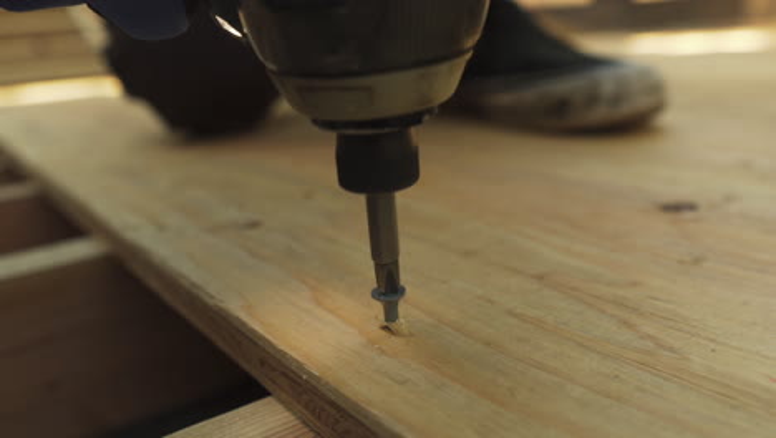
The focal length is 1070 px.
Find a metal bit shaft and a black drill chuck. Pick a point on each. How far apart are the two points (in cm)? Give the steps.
Metal bit shaft: at (385, 253), depth: about 27.8 cm
Black drill chuck: at (377, 161), depth: about 25.9 cm
Offset across the image: about 2.3 cm
Depth offset = 27.8 - 25.9 = 1.9 cm
Distance = sqrt(offset across the image^2 + depth offset^2) = sqrt(2.3^2 + 1.9^2) = 3.0 cm
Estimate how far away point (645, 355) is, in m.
0.283
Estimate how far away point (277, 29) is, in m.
0.246
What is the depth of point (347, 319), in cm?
31.1
